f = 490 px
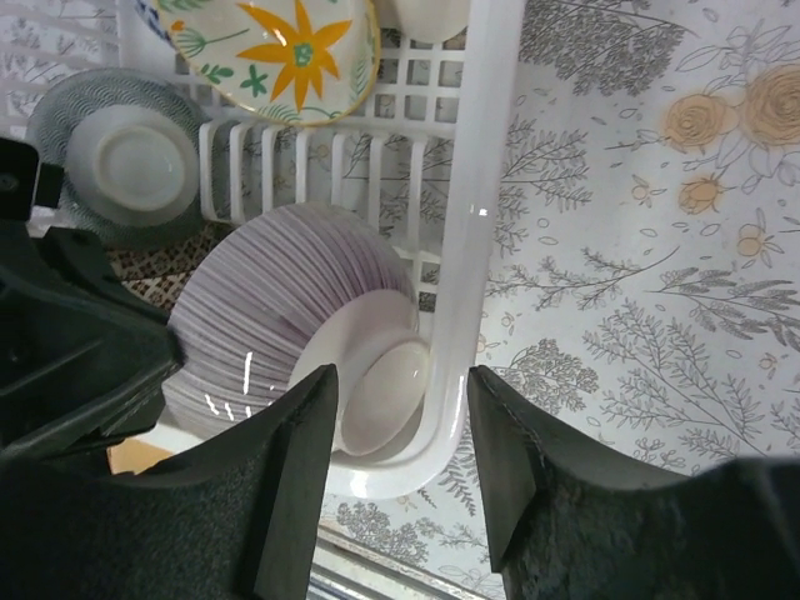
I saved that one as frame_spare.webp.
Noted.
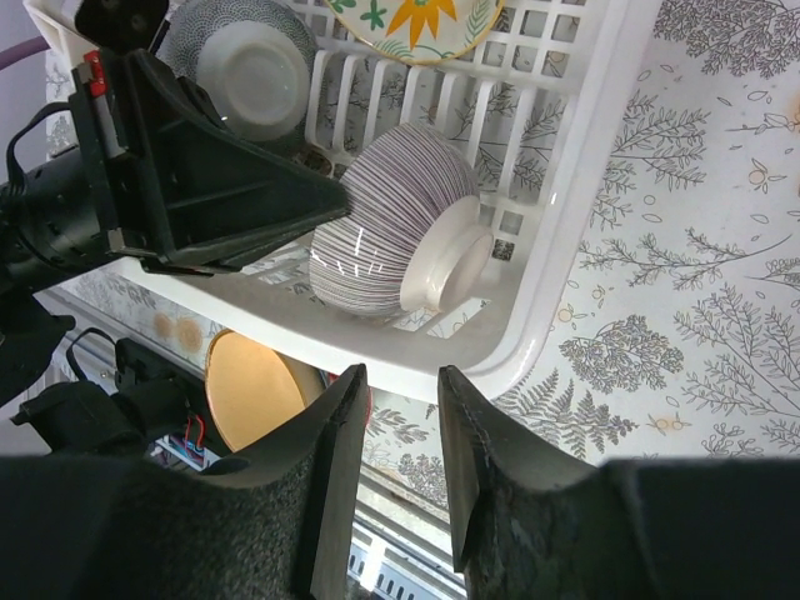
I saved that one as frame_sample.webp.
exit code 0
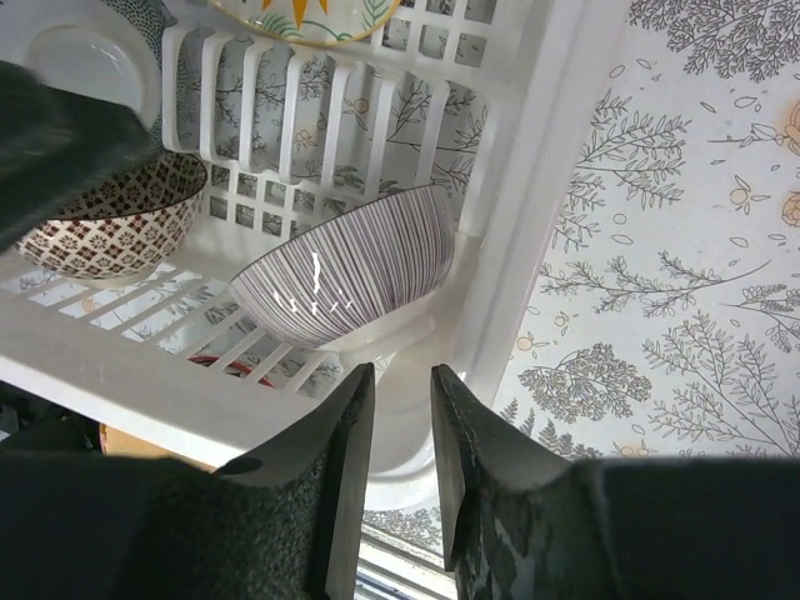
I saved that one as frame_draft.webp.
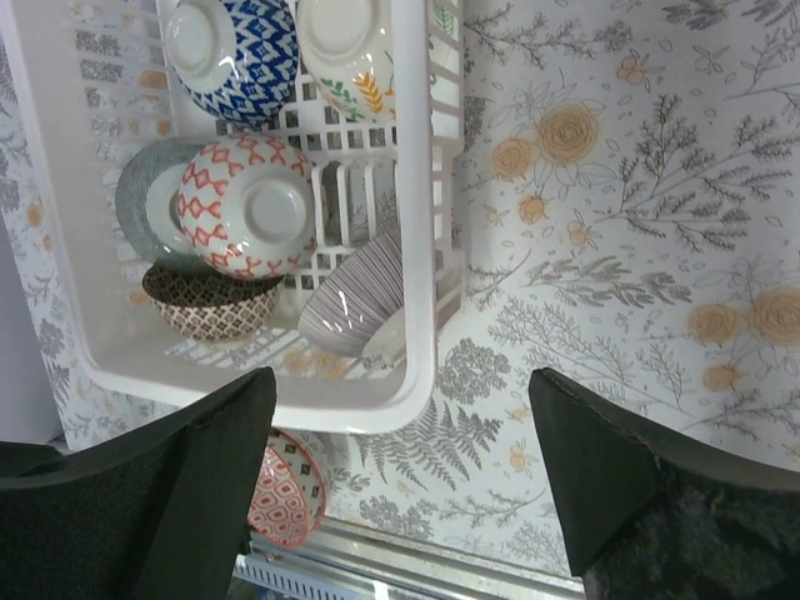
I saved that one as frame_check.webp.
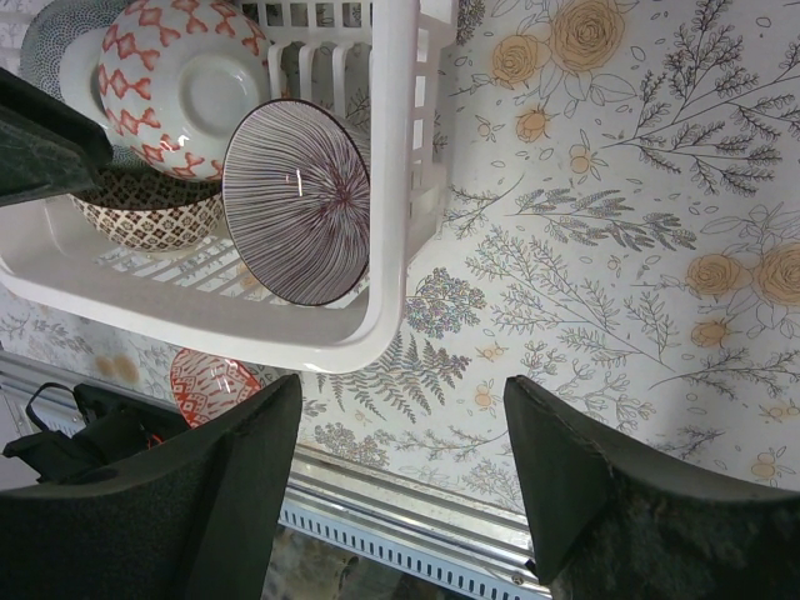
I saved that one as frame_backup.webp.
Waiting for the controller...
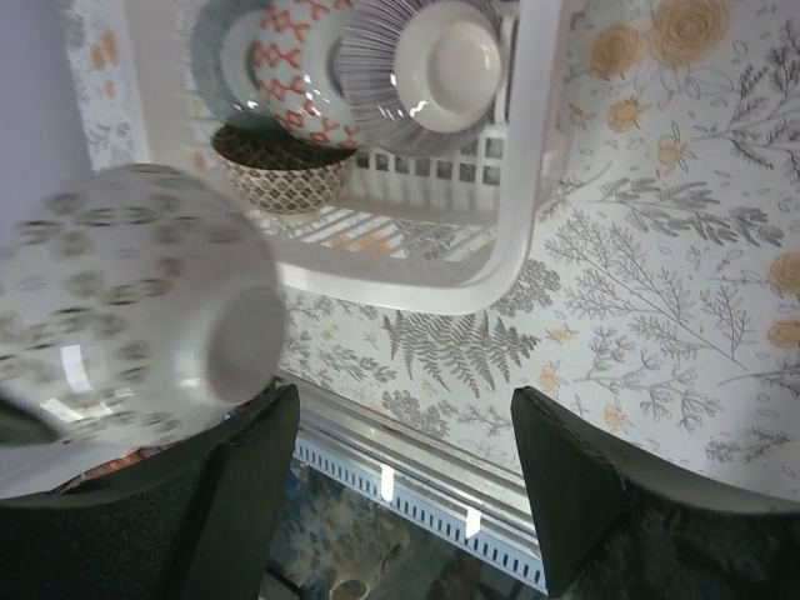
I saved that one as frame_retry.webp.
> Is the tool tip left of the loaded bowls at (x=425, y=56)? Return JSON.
{"estimate": true}
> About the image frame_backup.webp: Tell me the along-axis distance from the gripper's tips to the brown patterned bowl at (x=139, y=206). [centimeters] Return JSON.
{"estimate_cm": 16.7}
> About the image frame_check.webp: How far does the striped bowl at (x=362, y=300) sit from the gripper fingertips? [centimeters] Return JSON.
{"estimate_cm": 15.9}
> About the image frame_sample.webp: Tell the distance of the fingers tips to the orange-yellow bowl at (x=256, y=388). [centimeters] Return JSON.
{"estimate_cm": 22.0}
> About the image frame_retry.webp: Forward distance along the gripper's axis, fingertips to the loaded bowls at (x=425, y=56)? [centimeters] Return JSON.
{"estimate_cm": 19.4}
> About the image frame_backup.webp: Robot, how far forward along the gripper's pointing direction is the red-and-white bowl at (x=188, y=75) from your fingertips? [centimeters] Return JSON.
{"estimate_cm": 18.7}
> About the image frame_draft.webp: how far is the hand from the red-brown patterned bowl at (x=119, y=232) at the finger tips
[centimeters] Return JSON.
{"estimate_cm": 19.4}
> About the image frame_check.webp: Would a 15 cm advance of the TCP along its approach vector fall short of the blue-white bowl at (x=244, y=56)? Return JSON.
{"estimate": true}
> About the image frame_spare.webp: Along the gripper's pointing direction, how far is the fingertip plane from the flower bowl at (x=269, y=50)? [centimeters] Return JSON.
{"estimate_cm": 23.3}
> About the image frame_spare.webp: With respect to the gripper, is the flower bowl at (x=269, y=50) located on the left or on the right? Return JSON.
{"estimate": "left"}
